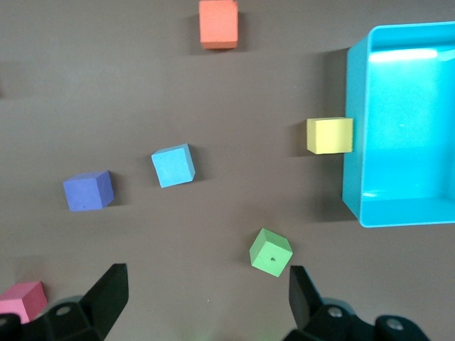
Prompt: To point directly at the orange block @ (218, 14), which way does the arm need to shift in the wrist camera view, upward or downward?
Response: up

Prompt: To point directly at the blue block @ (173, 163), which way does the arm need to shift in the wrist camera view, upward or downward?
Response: up

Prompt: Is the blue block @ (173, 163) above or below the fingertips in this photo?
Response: above

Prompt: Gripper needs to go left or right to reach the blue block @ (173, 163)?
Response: left

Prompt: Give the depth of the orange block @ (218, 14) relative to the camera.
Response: roughly 42.9 cm

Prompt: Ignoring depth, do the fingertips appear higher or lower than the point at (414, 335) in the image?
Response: higher

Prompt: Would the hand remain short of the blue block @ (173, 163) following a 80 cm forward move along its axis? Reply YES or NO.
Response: NO

